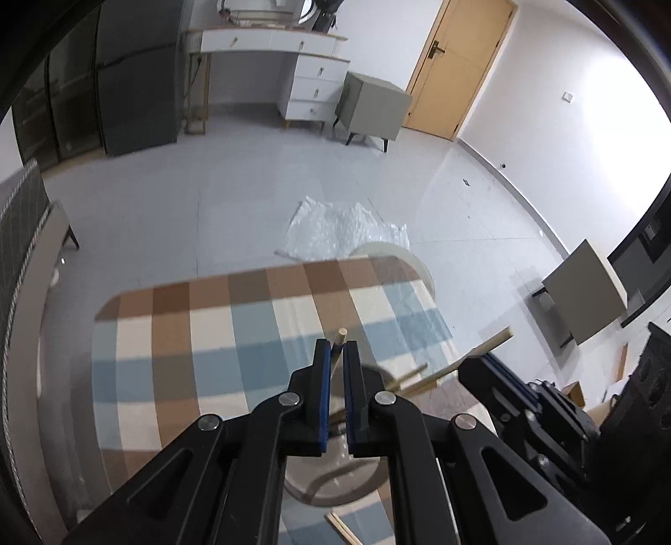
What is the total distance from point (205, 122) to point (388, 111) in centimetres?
119.2

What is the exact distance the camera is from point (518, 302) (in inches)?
43.53

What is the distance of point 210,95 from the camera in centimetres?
139.0

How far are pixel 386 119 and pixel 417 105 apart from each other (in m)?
1.061

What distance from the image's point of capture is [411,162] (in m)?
1.674

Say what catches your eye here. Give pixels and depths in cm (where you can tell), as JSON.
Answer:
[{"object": "metal cup", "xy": [335, 482], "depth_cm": 17.2}, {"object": "grey side cabinet", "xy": [373, 109], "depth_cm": 133.6}, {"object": "table", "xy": [176, 335], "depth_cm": 30.9}, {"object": "wooden door", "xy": [461, 63]}, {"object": "dark fridge", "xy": [134, 79]}]

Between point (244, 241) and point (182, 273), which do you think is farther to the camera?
point (244, 241)

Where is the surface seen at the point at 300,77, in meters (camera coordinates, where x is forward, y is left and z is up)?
(1.179, 0.210, 1.262)

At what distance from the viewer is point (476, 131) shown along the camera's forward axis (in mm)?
2252

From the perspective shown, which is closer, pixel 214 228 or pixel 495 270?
pixel 214 228

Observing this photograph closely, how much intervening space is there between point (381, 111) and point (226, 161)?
99.2 centimetres

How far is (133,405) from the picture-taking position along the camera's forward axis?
234 mm

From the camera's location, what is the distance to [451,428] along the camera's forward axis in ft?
0.209

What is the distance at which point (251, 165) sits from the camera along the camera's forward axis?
1.175 meters

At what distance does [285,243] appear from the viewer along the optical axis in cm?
92.8

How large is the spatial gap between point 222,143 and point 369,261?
4.371ft

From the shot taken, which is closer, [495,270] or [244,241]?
[244,241]

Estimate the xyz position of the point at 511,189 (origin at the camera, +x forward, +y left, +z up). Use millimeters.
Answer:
(2085, -1820, 1001)
